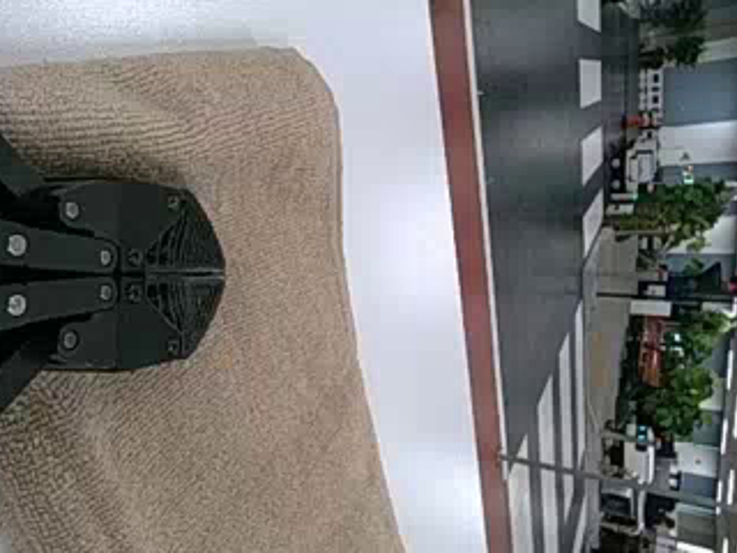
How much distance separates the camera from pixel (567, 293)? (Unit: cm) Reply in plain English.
Depth: 537 cm.
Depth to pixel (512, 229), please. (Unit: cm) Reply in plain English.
I'd estimate 351 cm.
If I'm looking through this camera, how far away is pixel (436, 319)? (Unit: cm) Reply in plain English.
That's 42 cm.
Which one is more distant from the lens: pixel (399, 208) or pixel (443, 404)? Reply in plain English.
That would be pixel (443, 404).
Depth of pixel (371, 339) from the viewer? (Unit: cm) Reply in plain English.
Around 34 cm.
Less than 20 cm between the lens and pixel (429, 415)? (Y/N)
N
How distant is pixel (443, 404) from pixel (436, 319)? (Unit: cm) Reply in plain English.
Estimated: 8 cm.
